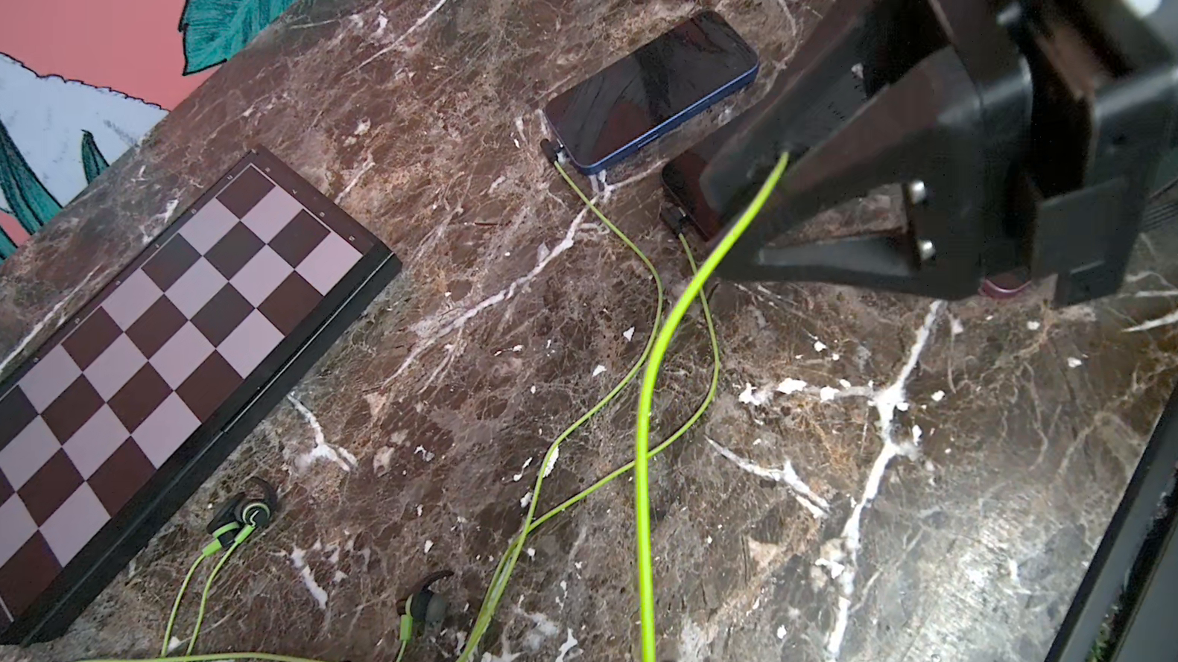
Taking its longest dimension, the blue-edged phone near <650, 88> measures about 0.149 m.
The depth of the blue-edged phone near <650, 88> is 0.357 m.
